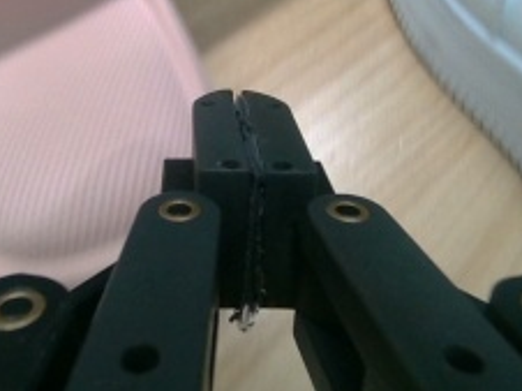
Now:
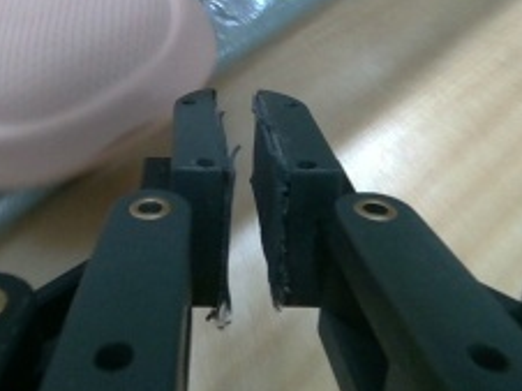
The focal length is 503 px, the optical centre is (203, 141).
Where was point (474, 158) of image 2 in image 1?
[311, 50]
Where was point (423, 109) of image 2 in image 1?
[281, 20]
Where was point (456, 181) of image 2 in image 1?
[296, 62]
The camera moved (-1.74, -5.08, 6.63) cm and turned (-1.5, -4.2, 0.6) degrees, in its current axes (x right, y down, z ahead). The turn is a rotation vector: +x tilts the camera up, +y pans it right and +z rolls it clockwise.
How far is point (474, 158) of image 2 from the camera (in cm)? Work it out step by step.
In image 1: (311, 50)
Lens distortion: small
Corrected for the turn = (311, 50) rotated by (1.5, 4.2, -0.6) degrees = (350, 33)
Disparity in y = 33 − 158 = -125 px
Pixels from centre = 33 − 141 = -108 px
Depth = (focal length × move down − pixels from centre × move ahead) / disparity = (503 × (-5.08) − (-108) × 6.63) / (-125) = (-2555.24 − (-716.04)) / (-125) = -1839.2 / (-125) = 14.7 cm
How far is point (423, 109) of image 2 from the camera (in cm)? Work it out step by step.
In image 1: (281, 20)
Lens distortion: small
Corrected for the turn = (281, 20) rotated by (1.5, 4.2, -0.6) degrees = (319, 3)
Disparity in y = 3 − 109 = -106 px
Pixels from centre = 3 − 141 = -138 px
Depth = (focal length × move down − pixels from centre × move ahead) / disparity = (503 × (-5.08) − (-138) × 6.63) / (-106) = (-2555.24 − (-914.94)) / (-106) = -1640.3 / (-106) = 15.5 cm
